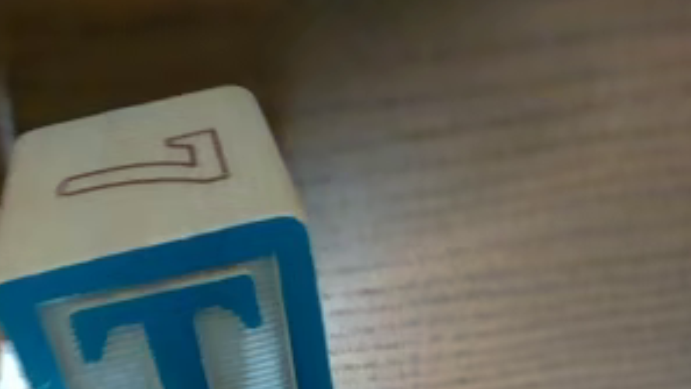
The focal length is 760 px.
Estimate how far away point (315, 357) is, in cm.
7.9
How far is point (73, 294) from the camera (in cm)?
7.1
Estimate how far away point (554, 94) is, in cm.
10.4
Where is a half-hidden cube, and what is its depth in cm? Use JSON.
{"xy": [154, 285], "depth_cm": 7.2}
